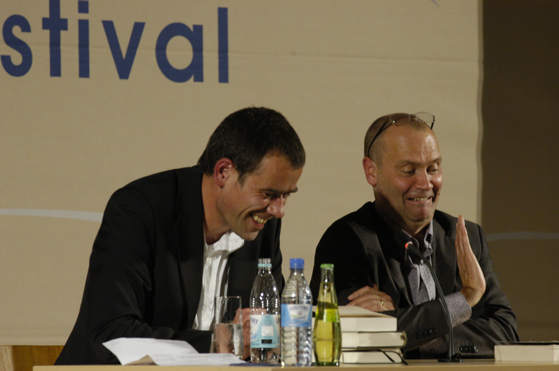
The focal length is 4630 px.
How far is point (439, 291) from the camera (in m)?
9.93
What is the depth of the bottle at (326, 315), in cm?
977.0
